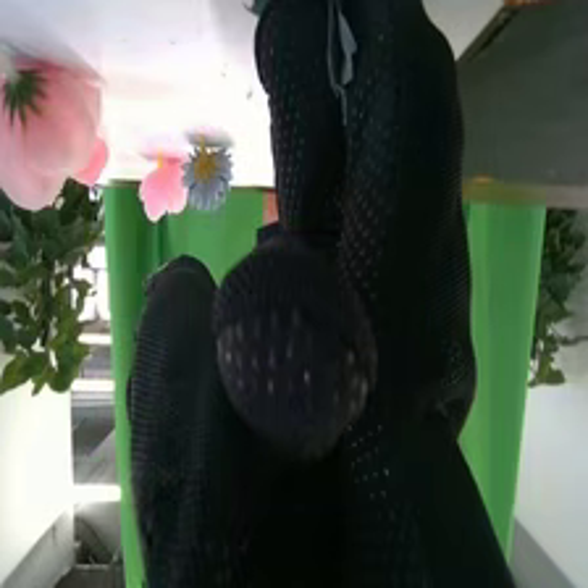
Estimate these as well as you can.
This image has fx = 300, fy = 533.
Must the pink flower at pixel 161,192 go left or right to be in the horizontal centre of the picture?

right

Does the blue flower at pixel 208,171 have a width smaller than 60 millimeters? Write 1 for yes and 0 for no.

1

